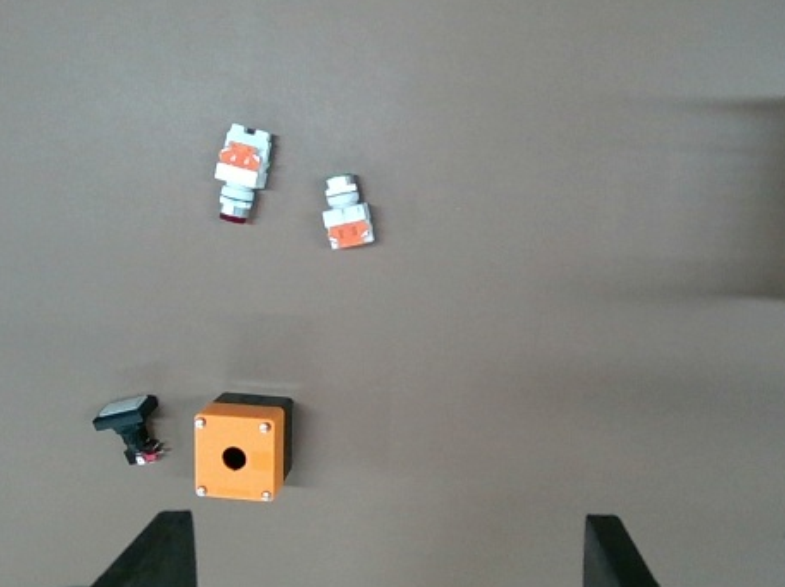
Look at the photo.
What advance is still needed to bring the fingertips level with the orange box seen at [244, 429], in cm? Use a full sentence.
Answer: Counting only the direction the gripper points, the orange box seen at [244, 429] is ahead of the jaw tips by 40.7 centimetres.
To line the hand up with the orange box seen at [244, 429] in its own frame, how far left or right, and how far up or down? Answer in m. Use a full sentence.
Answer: The sideways and vertical offset from the gripper's axis to the orange box seen at [244, 429] is 0.152 metres left and 0.086 metres down.
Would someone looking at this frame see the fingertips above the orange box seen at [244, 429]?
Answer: No.
